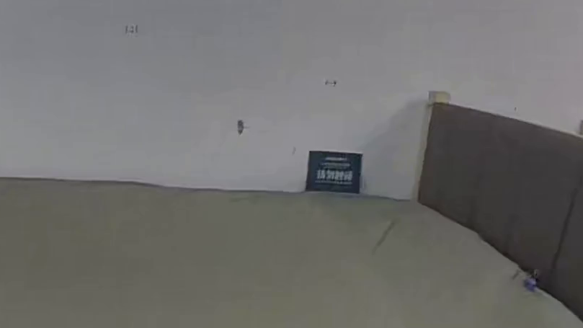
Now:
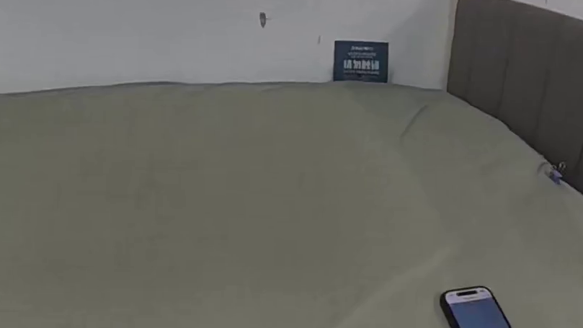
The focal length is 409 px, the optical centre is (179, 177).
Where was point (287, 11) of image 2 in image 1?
[261, 119]
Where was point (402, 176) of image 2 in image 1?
[378, 291]
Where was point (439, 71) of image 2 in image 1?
[412, 182]
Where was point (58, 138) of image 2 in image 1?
[27, 231]
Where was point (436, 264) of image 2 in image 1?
out of view
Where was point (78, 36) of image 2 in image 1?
[56, 127]
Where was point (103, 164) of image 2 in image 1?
[73, 265]
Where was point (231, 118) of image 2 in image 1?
[205, 226]
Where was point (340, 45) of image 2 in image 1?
[314, 155]
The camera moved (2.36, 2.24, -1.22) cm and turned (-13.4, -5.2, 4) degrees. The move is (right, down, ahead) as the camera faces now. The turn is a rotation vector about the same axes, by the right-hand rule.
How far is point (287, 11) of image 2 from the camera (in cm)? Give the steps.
Same point in image 1: (261, 119)
Lens distortion: too large to triangulate
Depth by eye ≈ 112.8 cm
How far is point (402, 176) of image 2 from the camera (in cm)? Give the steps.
Same point in image 1: (378, 291)
Lens distortion: too large to triangulate
Depth by eye ≈ 62.3 cm
